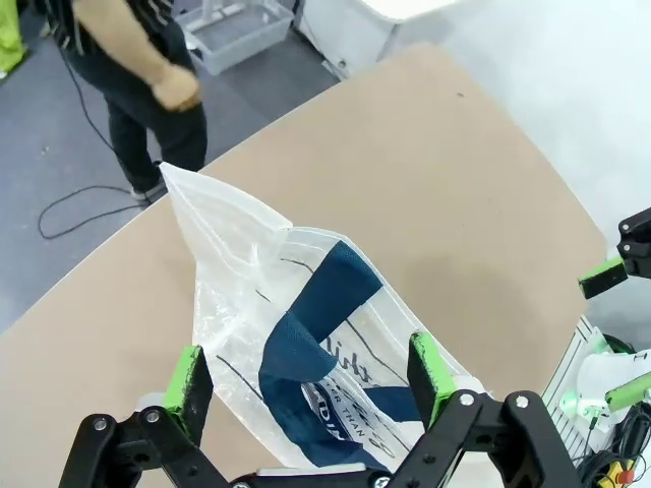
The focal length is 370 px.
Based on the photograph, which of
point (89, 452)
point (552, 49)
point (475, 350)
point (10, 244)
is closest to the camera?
point (89, 452)

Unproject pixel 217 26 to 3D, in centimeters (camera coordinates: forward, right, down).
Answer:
(159.4, -55.3, -114.0)

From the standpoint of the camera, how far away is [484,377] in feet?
1.519

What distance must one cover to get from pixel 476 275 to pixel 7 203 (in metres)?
1.760

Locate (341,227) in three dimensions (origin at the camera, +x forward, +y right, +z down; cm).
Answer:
(48.3, 2.1, -2.9)

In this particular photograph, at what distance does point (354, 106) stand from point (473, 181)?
22.7 centimetres

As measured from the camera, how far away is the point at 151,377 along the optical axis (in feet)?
1.234

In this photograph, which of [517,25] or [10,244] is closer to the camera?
[517,25]

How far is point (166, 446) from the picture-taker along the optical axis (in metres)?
0.078

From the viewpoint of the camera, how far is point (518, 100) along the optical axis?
1179 mm

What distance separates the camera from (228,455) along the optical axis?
369 mm

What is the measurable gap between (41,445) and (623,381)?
97.9 cm

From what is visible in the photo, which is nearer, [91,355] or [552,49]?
[91,355]

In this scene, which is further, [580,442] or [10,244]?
[10,244]

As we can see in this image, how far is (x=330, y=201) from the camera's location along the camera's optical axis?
0.489 meters

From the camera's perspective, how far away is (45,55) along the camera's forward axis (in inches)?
55.65

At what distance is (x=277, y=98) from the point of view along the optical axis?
164.1 cm

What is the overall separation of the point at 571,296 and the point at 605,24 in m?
0.887

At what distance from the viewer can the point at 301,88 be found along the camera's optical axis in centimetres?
169.0

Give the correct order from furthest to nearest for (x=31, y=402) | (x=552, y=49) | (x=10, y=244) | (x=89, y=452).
(x=10, y=244) → (x=552, y=49) → (x=31, y=402) → (x=89, y=452)

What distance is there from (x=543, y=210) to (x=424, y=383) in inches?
23.90

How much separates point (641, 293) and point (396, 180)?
4.202 feet

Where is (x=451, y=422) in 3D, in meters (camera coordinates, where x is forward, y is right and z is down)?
(0.085, 0.033, 0.045)
